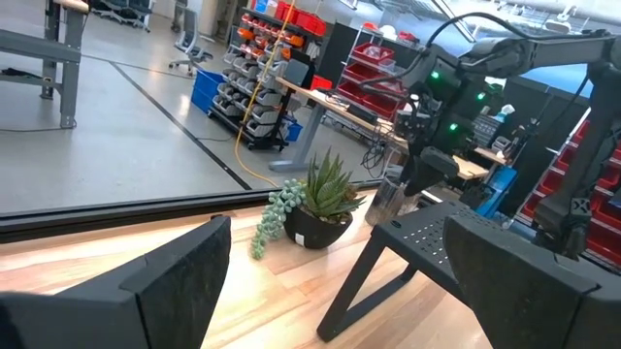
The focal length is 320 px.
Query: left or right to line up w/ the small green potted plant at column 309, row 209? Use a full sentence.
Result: To reach the small green potted plant at column 309, row 209, the hand has to go left.
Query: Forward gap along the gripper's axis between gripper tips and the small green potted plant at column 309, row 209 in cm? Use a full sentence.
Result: Depth-wise, along the approach, the small green potted plant at column 309, row 209 lies in front of the fingers by 28.3 cm.
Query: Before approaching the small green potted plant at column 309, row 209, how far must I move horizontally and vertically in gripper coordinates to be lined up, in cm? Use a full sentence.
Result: In the end effector's frame, pointing the fingers straight at the small green potted plant at column 309, row 209 calls for a shift of 1.7 cm to the left and 12.8 cm down.
